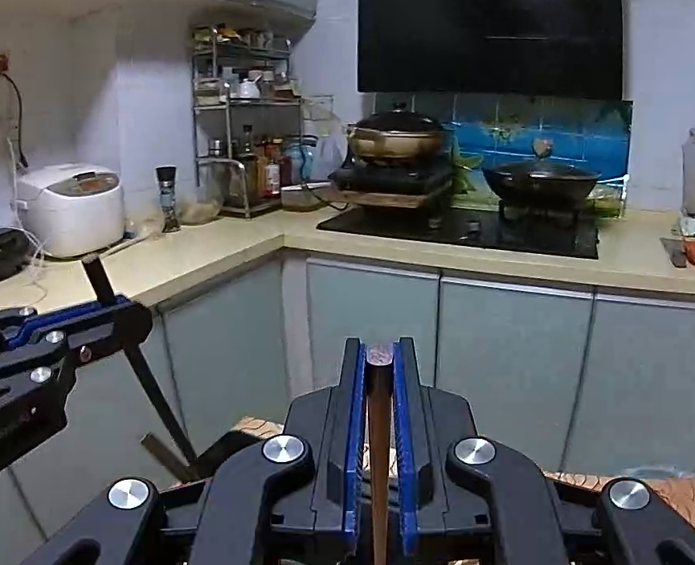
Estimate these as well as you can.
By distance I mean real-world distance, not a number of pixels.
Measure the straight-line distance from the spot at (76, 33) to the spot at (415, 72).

3.5 ft.

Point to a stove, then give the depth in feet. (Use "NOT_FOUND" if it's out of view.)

(464, 231), 4.2 ft

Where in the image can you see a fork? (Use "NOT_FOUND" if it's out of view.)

NOT_FOUND

